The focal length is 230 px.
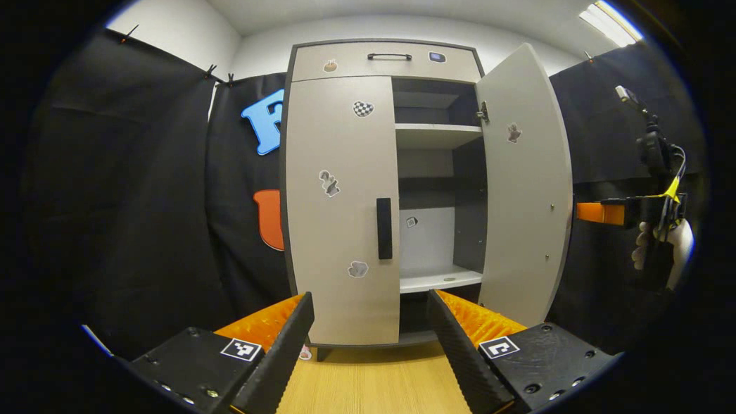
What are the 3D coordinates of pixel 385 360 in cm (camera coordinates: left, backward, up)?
(-5.2, -57.7, -57.1)

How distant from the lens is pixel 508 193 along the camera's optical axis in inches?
16.30

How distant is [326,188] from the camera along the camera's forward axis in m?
0.471

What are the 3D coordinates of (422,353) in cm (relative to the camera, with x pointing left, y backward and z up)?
(-17.8, -59.5, -56.2)

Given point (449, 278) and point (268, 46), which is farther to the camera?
point (268, 46)

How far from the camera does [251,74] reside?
41.53 inches

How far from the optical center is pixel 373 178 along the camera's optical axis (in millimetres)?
473

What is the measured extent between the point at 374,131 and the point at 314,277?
0.399m

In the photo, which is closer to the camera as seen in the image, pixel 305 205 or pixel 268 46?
pixel 305 205

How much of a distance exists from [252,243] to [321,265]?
2.003 ft

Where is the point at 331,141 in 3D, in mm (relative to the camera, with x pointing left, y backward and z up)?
(81, -466, 160)

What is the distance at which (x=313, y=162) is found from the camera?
467 millimetres

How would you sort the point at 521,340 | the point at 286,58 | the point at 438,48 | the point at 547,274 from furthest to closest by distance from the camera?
the point at 286,58 → the point at 438,48 → the point at 547,274 → the point at 521,340

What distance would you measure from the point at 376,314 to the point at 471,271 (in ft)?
1.066

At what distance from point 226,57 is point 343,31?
86.6 centimetres

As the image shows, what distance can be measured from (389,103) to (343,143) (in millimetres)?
153

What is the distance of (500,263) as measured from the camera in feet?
1.457

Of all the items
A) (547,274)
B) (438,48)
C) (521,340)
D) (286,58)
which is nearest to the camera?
(521,340)

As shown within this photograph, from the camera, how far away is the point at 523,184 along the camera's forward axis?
357 millimetres

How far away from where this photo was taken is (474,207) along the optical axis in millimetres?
601

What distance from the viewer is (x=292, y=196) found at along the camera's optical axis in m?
0.470

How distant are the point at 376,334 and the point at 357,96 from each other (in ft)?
2.205

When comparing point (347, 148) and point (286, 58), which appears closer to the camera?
point (347, 148)
